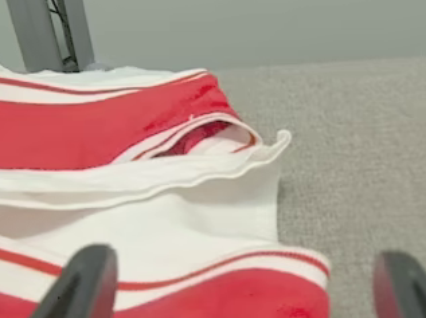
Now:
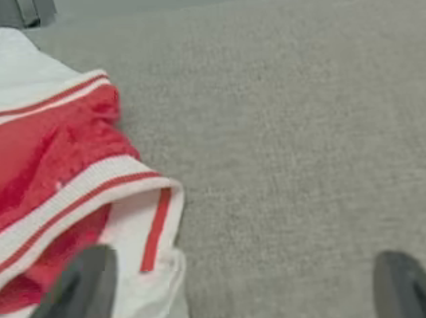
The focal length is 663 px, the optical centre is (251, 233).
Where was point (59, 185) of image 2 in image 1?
moved
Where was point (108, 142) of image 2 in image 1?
moved
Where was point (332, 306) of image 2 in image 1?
out of view
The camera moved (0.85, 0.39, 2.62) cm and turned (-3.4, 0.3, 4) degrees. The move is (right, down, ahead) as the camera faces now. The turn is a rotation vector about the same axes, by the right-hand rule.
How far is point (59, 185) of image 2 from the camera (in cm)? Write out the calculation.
Match in image 1: it moved, so can't triangulate
Depth by eye ≈ 18.5 cm
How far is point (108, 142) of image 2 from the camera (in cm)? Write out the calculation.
Match in image 1: it moved, so can't triangulate
Depth by eye ≈ 19.5 cm
